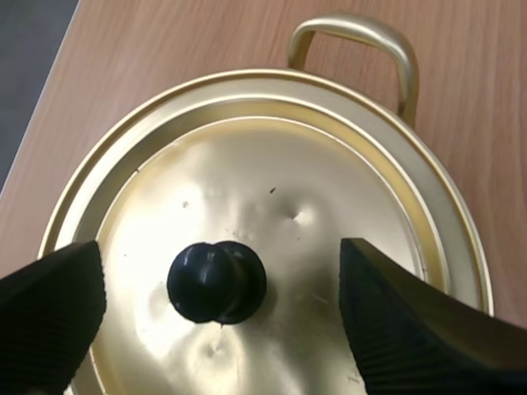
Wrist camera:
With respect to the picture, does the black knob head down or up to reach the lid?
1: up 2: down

1: up

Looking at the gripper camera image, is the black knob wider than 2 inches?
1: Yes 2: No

2: No

